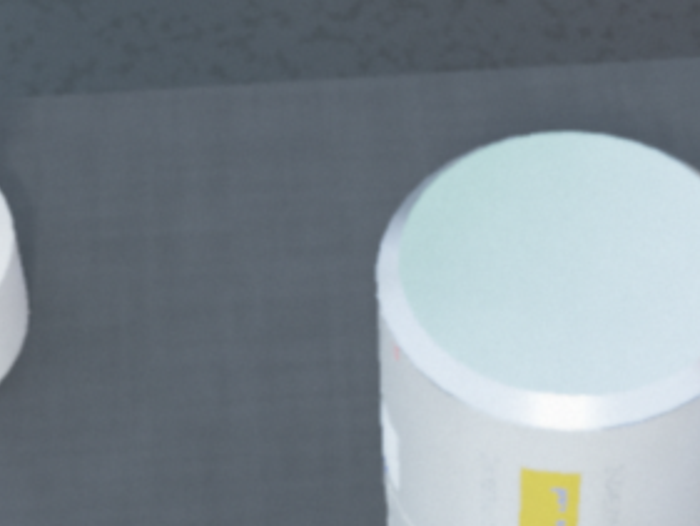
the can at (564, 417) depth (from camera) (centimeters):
46.2
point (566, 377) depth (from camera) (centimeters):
46.5
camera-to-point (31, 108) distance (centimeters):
66.7
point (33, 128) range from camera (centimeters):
66.3
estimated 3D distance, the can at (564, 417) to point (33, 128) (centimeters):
24.1
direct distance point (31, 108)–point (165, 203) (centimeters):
4.9
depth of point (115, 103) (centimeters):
66.8
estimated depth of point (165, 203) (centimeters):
64.5
